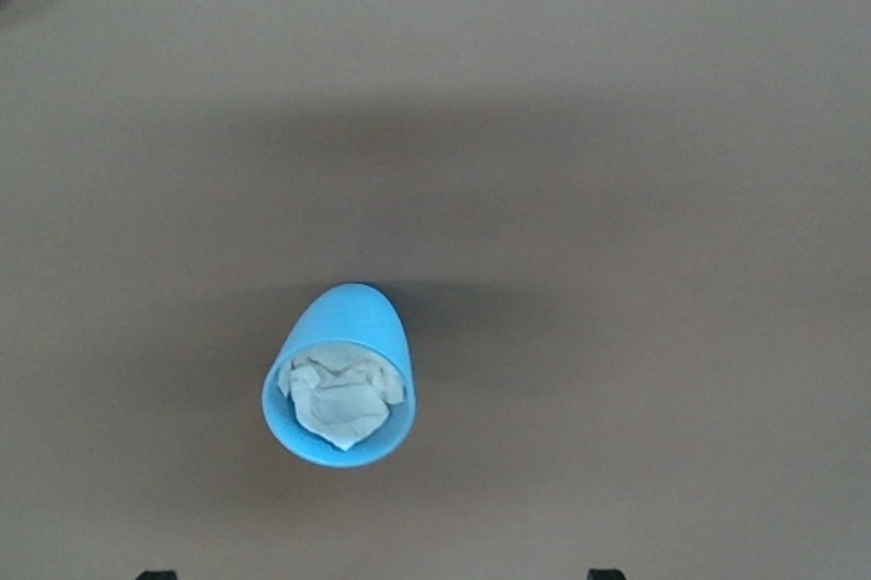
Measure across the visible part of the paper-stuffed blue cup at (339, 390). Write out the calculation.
Actual size ≈ 10.7 cm
Opposite edges: (339, 286), (339, 466)
Size in the image = 466 - 286 = 180 px
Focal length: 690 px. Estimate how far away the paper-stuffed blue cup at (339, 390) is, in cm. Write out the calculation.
Depth = focal length · actual size / size in the image = 690 · 10.7 / 180 = 41.0 cm
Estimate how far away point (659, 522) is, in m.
0.532
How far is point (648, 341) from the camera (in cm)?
46.4
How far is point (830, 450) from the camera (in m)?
0.507
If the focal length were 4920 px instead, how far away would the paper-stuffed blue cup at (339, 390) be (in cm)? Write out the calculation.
Depth = focal length · actual size / size in the image = 4920 · 10.7 / 180 = 292.5 cm
